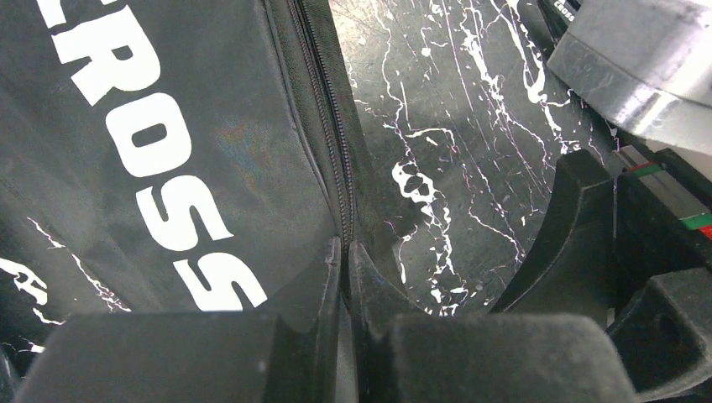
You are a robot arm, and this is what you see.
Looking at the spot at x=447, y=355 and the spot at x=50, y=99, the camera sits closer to the spot at x=447, y=355.
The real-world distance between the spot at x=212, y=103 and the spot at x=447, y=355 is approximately 234mm.
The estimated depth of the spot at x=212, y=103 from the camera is 230mm.
